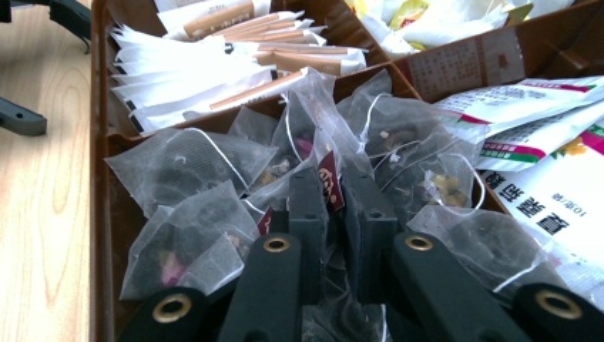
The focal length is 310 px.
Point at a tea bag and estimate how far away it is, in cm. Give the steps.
Location: (187, 160)
Opposite edges: (121, 181), (268, 146)
Size in pixels = sqrt((268 - 121)^2 + (181 - 146)^2) = 151 px
Actual size: about 5.4 cm
Depth = focal length * actual size / size in pixels = 310 * 5.4 / 151 = 11.1 cm
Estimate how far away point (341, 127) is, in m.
0.122
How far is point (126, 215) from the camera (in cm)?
10.7
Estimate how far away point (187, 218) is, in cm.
10.4
